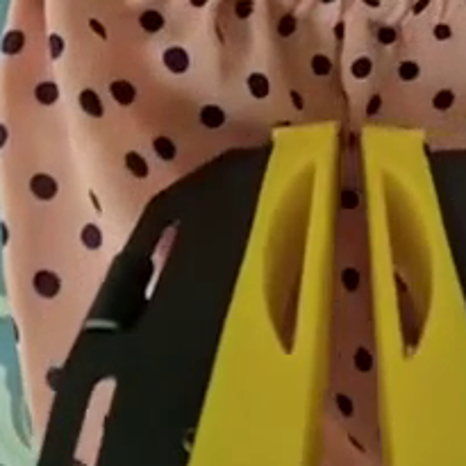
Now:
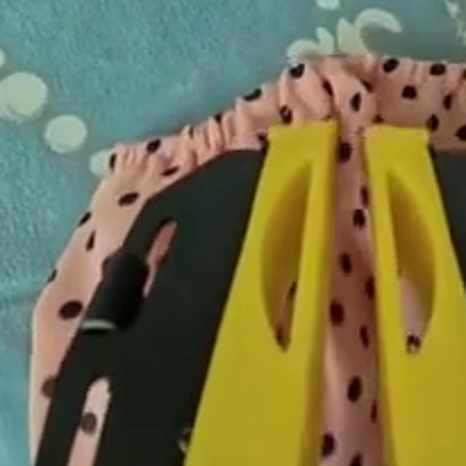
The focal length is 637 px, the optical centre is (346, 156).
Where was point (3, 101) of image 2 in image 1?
out of view
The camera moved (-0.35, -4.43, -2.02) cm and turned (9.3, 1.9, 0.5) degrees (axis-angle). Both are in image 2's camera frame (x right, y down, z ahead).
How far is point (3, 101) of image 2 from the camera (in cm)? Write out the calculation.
Match in image 1: out of view, so can't triangulate
Depth ~ 23.6 cm
